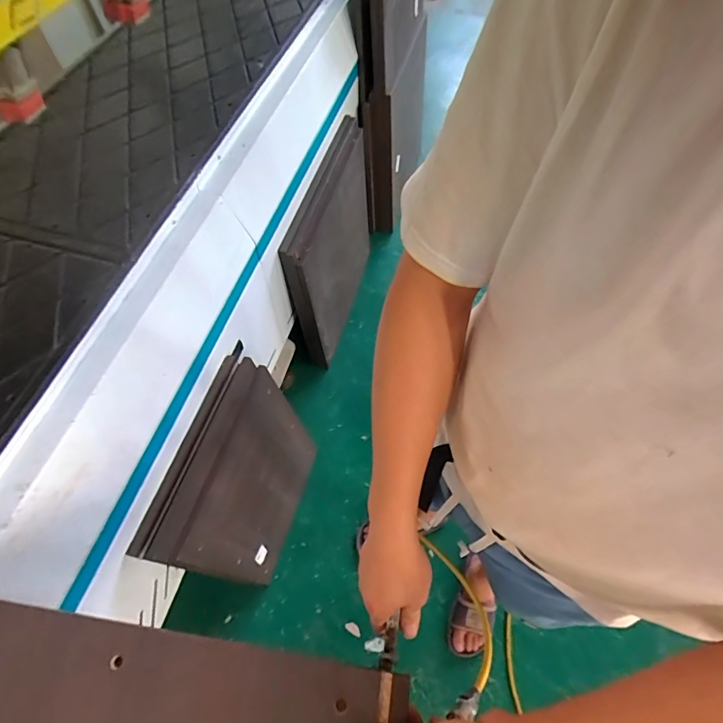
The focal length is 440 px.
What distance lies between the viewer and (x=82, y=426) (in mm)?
657

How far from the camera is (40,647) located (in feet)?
1.502

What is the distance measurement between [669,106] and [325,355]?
1.478m

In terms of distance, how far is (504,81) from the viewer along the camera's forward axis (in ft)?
0.819

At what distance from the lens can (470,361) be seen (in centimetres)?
41.8

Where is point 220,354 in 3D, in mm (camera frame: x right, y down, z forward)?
(-301, -16, 930)

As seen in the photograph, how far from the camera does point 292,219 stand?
45.97 inches

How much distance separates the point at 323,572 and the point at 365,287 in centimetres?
107.5

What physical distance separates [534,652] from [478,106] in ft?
4.616

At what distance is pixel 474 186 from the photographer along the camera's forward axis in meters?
0.291

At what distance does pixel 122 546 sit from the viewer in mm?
753

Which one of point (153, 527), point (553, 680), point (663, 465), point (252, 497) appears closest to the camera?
point (663, 465)

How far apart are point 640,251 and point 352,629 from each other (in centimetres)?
130.2

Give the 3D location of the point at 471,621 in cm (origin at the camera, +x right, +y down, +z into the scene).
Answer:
(29.9, 70.9, 119.1)

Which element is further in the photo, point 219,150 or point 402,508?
point 219,150

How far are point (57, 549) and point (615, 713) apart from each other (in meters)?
0.698

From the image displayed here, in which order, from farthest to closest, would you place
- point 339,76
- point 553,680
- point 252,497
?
point 339,76 → point 553,680 → point 252,497

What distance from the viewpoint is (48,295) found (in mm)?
693

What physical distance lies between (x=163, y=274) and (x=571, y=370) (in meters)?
0.729

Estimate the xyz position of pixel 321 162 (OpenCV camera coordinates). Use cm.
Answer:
(-11.7, -59.0, 129.7)

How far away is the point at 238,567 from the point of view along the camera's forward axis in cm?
106.8

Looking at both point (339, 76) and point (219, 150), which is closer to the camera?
point (219, 150)

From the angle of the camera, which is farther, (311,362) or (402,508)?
(311,362)
